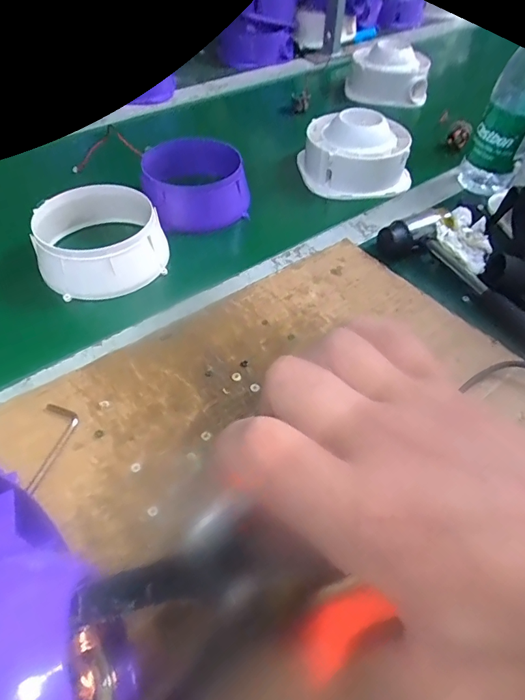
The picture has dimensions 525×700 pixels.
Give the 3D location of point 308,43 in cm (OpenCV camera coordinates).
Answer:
(9.0, -60.3, 86.3)

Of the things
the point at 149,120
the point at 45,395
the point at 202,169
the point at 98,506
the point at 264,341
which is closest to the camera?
the point at 98,506

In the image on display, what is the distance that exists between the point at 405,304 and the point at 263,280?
0.440 ft

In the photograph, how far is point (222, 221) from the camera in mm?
511

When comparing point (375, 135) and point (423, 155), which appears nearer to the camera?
point (375, 135)

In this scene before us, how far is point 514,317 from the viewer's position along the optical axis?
378 millimetres

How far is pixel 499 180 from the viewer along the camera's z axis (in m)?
0.54

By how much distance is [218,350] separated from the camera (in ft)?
1.19

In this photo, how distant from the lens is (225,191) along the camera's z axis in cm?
49.3

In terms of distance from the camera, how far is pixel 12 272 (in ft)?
1.89

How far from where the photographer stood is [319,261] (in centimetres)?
44.1

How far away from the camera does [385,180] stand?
57.7cm

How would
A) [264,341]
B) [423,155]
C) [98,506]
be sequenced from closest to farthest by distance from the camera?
[98,506] → [264,341] → [423,155]

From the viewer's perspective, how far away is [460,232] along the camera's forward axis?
0.43 m

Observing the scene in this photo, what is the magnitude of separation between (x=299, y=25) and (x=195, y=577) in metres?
1.01

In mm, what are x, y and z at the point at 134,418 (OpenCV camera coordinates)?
(-93, 49, 318)

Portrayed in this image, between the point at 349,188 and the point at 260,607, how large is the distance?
0.59 meters

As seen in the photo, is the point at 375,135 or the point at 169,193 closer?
the point at 169,193

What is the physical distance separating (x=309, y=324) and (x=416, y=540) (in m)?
0.28

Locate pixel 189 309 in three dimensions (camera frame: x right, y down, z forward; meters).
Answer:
(-0.066, -0.036, 0.395)

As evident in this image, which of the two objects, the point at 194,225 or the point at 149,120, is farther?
the point at 149,120

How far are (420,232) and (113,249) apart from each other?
1.007 ft

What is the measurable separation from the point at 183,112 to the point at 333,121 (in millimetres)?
290
